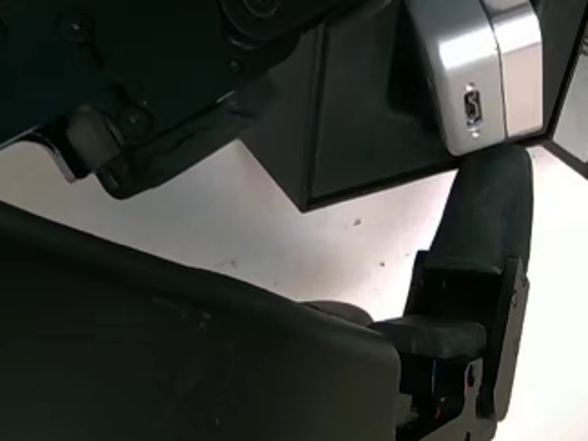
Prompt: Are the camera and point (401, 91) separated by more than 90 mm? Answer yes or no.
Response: Yes

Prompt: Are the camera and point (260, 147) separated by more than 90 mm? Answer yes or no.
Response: Yes

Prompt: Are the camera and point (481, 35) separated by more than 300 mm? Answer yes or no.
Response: No

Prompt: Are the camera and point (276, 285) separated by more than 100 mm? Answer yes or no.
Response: Yes

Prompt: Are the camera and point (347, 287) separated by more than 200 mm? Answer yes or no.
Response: Yes

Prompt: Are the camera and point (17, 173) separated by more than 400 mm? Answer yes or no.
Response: No

